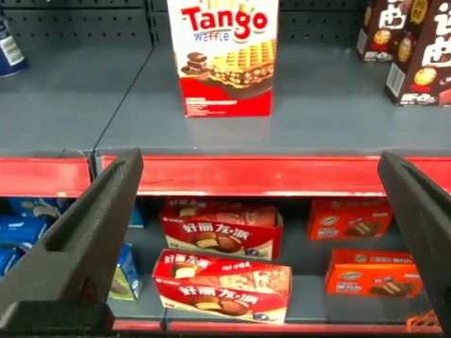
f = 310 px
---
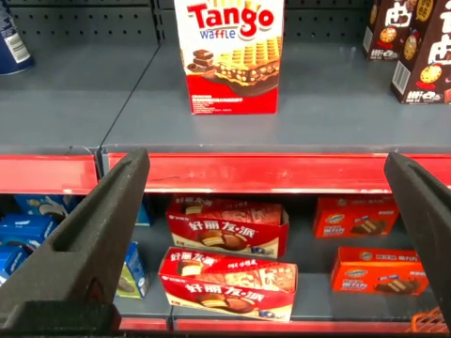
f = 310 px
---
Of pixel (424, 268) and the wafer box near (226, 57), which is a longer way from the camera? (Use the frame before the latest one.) The wafer box near (226, 57), it's more distant.
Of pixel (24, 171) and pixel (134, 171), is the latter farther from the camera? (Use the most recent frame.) no
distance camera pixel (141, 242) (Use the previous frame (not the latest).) Around 70.3cm.
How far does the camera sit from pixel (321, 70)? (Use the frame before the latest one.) Approximately 41.9cm.
